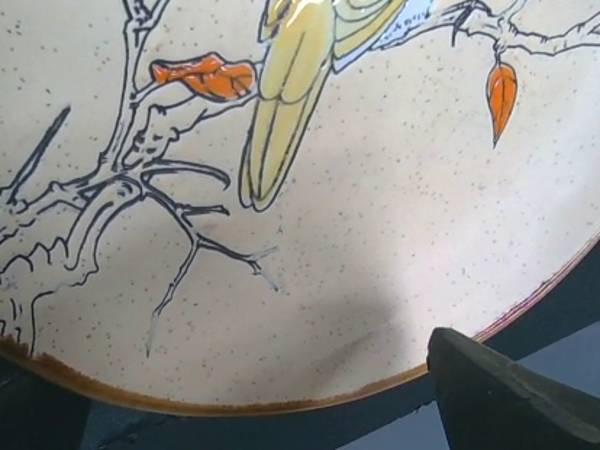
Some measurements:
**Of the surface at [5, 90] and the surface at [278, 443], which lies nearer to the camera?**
Between the surface at [5, 90] and the surface at [278, 443], the one that comes first in depth is the surface at [5, 90].

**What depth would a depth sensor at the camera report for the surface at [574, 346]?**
The estimated depth of the surface at [574, 346] from the camera is 264 mm.

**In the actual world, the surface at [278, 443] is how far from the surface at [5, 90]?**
As the crow flies, the surface at [278, 443] to the surface at [5, 90] is 153 mm.

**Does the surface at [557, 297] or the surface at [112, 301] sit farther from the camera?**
Of the surface at [557, 297] and the surface at [112, 301], the camera is farther from the surface at [557, 297].

